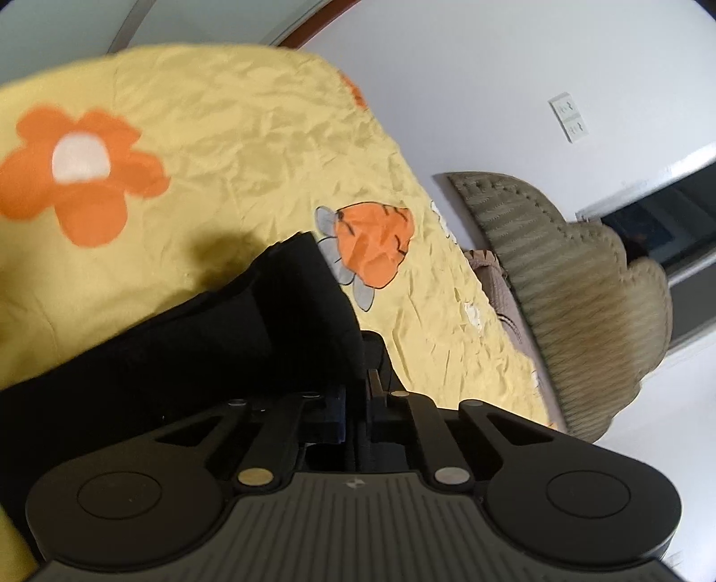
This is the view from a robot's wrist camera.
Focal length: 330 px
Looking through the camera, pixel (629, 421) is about 1.59 m away.
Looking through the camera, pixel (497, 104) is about 0.96 m away.
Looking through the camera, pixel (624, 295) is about 1.14 m away.
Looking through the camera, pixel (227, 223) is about 0.19 m away.
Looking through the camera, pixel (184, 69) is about 0.19 m away.
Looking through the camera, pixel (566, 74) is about 0.81 m away.
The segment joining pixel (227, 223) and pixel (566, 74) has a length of 1.29 m.
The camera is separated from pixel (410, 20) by 0.85 m.
